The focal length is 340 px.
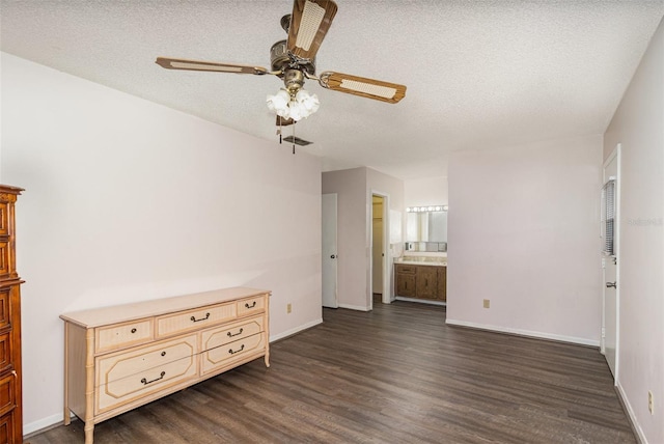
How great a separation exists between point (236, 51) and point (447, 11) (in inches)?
49.3

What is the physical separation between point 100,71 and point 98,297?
164 centimetres

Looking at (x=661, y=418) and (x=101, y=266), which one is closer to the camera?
(x=661, y=418)

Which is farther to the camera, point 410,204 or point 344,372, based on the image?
point 410,204

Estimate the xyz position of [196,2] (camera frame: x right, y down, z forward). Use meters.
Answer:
(-0.67, -1.08, 1.67)

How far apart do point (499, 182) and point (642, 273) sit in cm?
253

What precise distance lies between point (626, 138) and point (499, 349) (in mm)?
2408

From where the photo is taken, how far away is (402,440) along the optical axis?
216 centimetres

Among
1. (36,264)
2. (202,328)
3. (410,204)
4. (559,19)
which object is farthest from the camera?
(410,204)

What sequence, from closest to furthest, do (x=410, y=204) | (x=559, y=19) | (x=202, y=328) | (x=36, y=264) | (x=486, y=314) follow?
1. (x=559, y=19)
2. (x=36, y=264)
3. (x=202, y=328)
4. (x=486, y=314)
5. (x=410, y=204)

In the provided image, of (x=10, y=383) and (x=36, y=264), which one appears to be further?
(x=36, y=264)

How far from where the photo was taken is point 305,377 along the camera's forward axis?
10.2 feet

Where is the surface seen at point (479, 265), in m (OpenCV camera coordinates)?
(2.00, 0.58, 4.60)

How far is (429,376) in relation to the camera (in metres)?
3.11

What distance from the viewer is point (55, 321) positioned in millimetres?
2346

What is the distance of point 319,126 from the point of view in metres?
3.59

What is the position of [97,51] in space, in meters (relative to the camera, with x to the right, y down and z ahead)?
(-1.47, -1.07, 2.13)

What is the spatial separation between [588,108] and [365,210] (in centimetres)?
331

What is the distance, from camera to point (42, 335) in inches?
90.1

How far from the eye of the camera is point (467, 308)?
15.4 ft

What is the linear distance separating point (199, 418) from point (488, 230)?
12.9 feet

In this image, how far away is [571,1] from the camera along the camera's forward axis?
1637 mm

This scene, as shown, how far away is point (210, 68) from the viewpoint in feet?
5.14
